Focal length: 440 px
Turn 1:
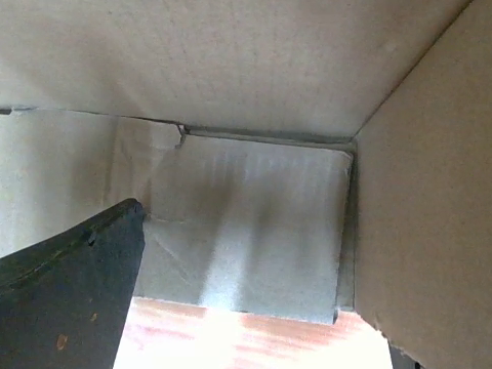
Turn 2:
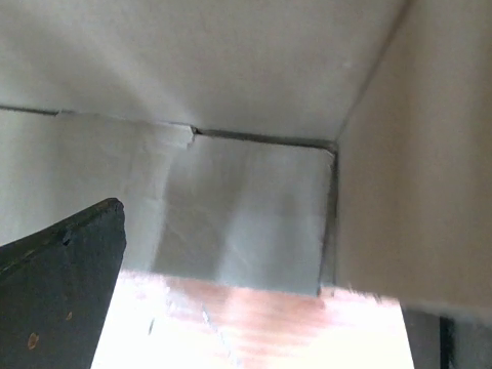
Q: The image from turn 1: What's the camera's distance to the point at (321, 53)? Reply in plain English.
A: From the lens, the point at (321, 53) is about 9.2 centimetres away.
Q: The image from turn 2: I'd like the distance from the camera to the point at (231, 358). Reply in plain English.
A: The point at (231, 358) has a depth from the camera of 19.5 centimetres.
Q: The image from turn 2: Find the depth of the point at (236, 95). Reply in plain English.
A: In camera coordinates, the point at (236, 95) has a depth of 15.8 centimetres.
